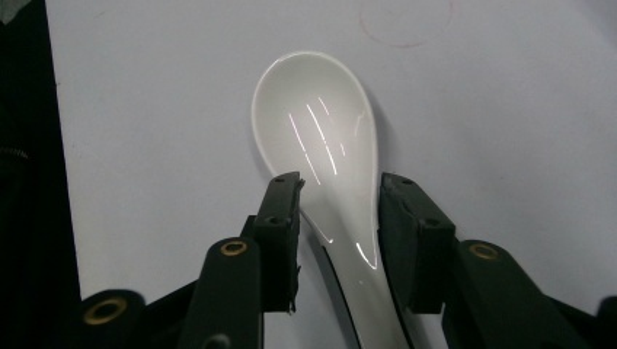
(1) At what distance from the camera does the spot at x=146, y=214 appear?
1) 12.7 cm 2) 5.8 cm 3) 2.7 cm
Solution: 1
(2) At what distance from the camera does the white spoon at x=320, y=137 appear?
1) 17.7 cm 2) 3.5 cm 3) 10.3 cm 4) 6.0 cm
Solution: 3
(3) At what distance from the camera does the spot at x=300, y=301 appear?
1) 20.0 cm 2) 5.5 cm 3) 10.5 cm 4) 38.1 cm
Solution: 3
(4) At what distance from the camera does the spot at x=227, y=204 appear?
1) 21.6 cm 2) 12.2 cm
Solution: 2
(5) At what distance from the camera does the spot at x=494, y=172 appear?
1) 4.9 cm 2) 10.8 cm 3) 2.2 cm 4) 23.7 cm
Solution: 2
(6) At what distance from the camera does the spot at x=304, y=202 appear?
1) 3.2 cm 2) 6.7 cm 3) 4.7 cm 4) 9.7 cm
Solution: 4
